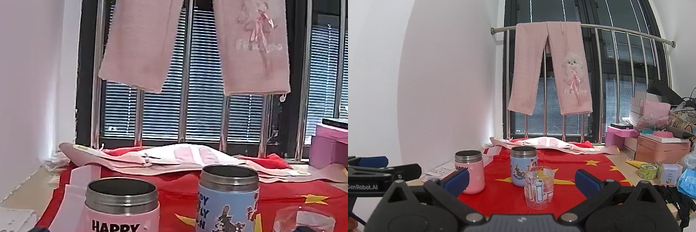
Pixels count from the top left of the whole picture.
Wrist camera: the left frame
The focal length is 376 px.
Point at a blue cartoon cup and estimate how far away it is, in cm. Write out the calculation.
Pixel: (227, 211)
Endpoints: (197, 209), (255, 213)
Size in pixels = √((255 − 197)² + (213 − 209)²) = 58 px
Real size ≈ 7.7 cm
Depth = focal length × real size / size in pixels = 376 × 7.7 / 58 = 49.9 cm
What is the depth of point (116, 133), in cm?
121.2
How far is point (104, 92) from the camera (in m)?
1.176
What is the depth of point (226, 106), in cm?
113.2
